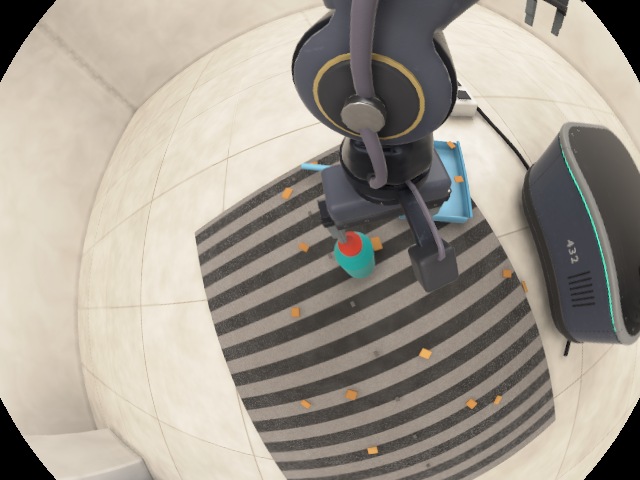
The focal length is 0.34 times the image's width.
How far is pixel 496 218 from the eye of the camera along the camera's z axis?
1.333 ft

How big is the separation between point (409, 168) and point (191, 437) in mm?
951

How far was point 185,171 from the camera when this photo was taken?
0.78 metres

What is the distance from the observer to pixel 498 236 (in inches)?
15.52

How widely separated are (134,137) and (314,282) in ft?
7.26

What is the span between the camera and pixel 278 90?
0.78 m

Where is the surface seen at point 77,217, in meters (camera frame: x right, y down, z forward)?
(-2.342, -0.217, 1.100)

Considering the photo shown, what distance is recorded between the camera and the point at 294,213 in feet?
1.79

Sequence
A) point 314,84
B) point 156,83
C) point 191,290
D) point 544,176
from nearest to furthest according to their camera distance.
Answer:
point 314,84
point 544,176
point 191,290
point 156,83

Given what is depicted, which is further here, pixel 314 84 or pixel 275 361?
pixel 275 361

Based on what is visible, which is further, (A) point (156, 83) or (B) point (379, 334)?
(A) point (156, 83)

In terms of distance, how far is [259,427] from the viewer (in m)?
0.40

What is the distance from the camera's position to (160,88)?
170.6 cm

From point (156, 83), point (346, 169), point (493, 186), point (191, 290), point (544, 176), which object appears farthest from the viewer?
point (156, 83)

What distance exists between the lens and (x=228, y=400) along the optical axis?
0.45 metres

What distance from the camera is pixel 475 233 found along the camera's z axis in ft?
1.33

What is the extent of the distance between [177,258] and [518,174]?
3.698ft

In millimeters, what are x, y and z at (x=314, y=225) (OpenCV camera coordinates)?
(-13, -35, 520)

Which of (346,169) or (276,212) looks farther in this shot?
(276,212)

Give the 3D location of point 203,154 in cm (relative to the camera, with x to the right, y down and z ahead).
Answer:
(-49.7, -36.5, 77.4)

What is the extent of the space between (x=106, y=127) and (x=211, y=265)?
2.77 metres

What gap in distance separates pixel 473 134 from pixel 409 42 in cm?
67.9

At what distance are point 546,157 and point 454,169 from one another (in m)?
0.25
